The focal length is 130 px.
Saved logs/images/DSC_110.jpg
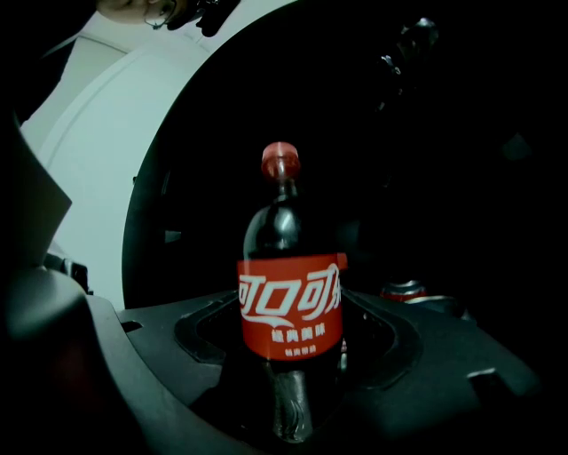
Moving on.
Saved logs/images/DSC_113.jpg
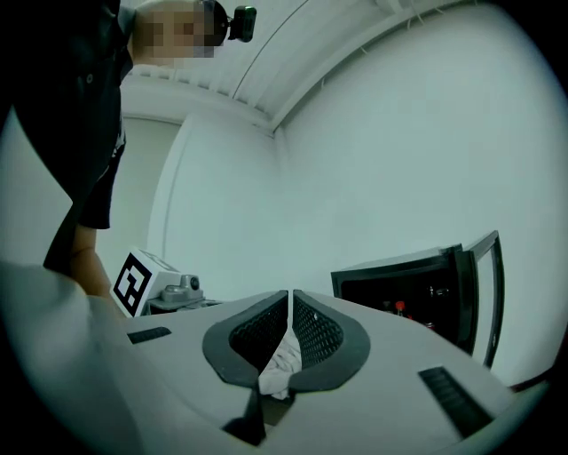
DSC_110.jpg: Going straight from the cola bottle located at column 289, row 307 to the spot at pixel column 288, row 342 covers 0.8 inches.
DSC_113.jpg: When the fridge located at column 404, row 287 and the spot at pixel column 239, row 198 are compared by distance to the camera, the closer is the fridge located at column 404, row 287.
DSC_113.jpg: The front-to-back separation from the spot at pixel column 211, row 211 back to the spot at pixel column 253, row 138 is 17.0 inches.
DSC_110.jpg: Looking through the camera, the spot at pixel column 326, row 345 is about 2.1 inches away.
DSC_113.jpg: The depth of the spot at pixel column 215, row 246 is 31.0 inches.
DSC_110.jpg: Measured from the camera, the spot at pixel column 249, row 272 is 2.4 inches away.
